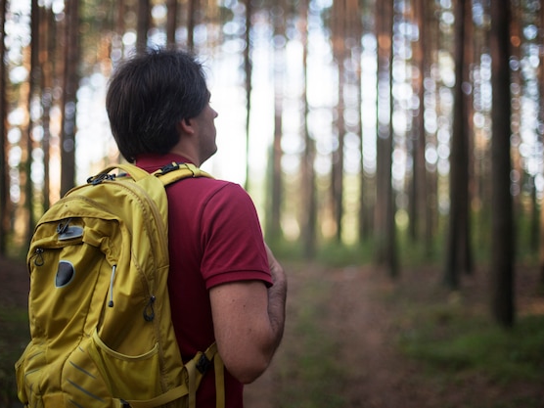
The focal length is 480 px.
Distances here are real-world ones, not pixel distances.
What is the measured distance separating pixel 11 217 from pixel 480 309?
41.8 feet

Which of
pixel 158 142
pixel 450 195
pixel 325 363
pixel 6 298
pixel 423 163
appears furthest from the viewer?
pixel 423 163

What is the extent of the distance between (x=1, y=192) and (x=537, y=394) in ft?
31.0

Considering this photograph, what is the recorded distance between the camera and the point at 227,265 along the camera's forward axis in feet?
4.63

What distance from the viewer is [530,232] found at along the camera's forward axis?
66.9 ft

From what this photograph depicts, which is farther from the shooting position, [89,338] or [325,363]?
[325,363]

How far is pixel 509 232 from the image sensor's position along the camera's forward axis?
8.82 metres

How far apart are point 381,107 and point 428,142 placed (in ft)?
46.8

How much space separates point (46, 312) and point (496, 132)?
8859mm

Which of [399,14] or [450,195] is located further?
[399,14]

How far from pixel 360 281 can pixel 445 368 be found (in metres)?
7.82

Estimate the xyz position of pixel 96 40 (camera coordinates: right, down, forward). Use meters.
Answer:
(-7.24, -6.73, 19.63)

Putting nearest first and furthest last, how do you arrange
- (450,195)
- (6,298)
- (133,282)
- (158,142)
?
(133,282) → (158,142) → (6,298) → (450,195)

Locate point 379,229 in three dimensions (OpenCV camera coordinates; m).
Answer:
(4.00, 0.95, 17.86)

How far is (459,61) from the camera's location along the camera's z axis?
39.2ft

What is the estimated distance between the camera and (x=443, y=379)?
7.59m

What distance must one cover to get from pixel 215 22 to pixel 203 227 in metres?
21.0

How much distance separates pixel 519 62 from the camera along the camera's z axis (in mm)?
19418

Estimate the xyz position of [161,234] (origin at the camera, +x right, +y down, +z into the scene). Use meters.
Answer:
(-0.34, 0.09, 1.45)

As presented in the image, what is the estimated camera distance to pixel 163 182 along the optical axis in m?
1.56

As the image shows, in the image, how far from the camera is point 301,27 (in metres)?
22.4

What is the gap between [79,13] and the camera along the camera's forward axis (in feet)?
45.3

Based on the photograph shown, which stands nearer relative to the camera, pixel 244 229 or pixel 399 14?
pixel 244 229
